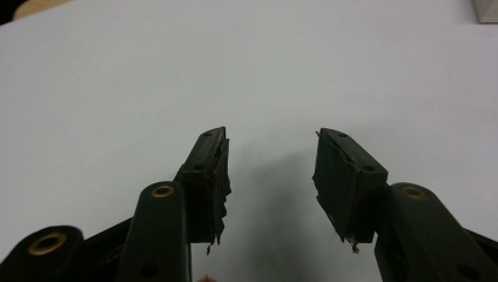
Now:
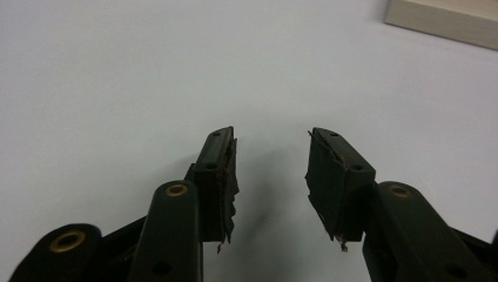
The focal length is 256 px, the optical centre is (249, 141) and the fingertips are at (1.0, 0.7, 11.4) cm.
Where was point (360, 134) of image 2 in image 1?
[399, 141]
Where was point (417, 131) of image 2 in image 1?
[468, 134]
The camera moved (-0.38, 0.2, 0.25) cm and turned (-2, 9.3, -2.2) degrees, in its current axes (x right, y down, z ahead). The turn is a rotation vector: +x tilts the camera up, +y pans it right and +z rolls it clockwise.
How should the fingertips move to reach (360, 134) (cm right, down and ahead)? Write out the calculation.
Same point in image 1: (399, 141)
Lens distortion: small, but the shift is too small to rely on once the turn is undone
Depth ≈ 14.4 cm
Right of the camera = (x − centre x) × depth / focal length = (360 − 249) × 14.4 / 256 = 6.2 cm
Down from the camera = (y − centre y) × depth / focal length = (134 − 141) × 14.4 / 256 = -0.4 cm
From the fingertips = (right, down, depth) − fingertips = (6.2, -0.4, 14.4) − (1.0, 0.7, 11.4) = (5.2, -1.1, 3.0) cm
Between the fingers? no
